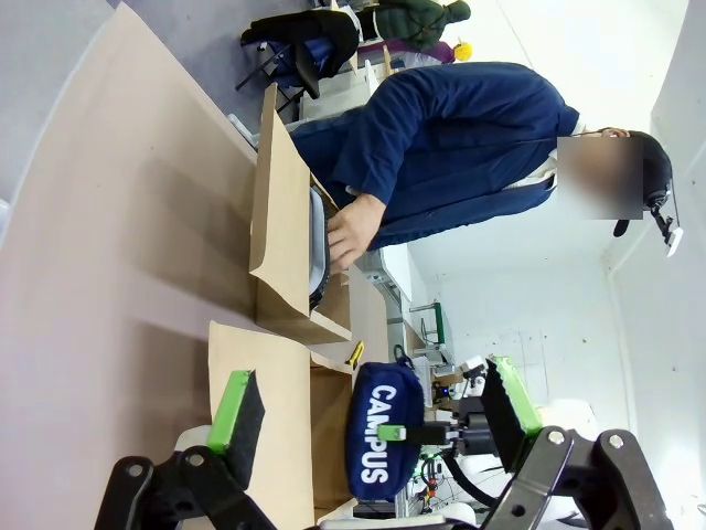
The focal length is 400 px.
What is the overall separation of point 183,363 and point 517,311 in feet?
12.79

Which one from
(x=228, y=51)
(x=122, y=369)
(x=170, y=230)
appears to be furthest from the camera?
(x=228, y=51)

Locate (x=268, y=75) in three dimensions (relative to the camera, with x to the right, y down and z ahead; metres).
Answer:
(-0.565, -1.310, 2.432)

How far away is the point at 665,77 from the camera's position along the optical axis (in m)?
2.09

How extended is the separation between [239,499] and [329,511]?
507 mm

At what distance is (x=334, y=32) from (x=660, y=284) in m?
2.97

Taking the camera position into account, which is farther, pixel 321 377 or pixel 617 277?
pixel 617 277

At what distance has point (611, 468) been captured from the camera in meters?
0.08

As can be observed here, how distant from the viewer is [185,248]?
43.4 centimetres

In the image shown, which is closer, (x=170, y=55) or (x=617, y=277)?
(x=170, y=55)

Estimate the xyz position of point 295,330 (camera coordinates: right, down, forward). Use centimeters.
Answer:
(-8.7, 9.0, 59.2)

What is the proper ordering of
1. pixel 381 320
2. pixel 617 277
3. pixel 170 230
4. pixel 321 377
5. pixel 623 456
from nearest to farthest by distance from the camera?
pixel 623 456 → pixel 170 230 → pixel 321 377 → pixel 381 320 → pixel 617 277

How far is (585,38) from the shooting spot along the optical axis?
2119 millimetres

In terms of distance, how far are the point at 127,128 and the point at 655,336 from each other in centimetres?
353.3

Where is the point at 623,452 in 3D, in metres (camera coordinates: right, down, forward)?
(0.070, 0.047, 0.078)

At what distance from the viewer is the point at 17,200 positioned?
229 mm

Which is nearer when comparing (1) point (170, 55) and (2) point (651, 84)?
(1) point (170, 55)

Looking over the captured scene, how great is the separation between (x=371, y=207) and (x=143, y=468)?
0.61m

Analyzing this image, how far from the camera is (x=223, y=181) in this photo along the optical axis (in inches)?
20.67

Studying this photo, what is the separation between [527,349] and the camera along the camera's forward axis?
3608 millimetres

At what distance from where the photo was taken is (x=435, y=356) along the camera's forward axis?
2900mm

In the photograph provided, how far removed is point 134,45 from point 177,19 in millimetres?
1628

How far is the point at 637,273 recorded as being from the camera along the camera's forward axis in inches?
115.30
